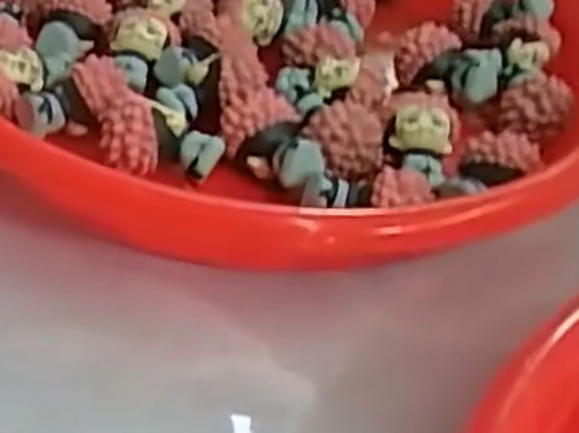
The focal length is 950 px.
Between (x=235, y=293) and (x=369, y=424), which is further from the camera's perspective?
(x=235, y=293)

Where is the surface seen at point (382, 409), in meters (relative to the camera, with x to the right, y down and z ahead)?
(0.018, 0.039, 0.195)

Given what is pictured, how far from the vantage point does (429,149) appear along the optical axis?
239mm

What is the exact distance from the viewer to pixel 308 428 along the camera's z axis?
7.38 inches

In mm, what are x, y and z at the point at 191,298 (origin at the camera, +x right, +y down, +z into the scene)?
(-22, 18, 214)

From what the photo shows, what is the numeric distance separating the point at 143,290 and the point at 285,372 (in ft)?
0.128

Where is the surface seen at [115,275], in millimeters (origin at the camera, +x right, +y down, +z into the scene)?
(-40, 14, 216)

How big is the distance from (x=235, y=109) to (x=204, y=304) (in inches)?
2.06

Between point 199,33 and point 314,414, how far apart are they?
12.3 centimetres

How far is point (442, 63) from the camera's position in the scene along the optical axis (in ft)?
0.895

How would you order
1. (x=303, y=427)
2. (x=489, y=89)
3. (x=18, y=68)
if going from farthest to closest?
1. (x=489, y=89)
2. (x=18, y=68)
3. (x=303, y=427)

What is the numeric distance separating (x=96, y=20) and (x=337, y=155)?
0.292ft

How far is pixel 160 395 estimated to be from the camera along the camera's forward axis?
193 mm

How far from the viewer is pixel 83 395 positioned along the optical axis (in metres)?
0.190

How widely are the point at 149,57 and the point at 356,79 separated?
0.057 m

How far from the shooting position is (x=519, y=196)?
209 mm

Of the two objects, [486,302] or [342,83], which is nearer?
[486,302]

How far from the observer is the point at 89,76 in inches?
9.38

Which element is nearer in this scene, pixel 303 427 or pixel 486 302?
pixel 303 427

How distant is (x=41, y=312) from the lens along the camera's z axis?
0.205 meters

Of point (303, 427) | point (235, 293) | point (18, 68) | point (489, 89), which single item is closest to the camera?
point (303, 427)

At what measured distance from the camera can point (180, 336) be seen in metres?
0.204
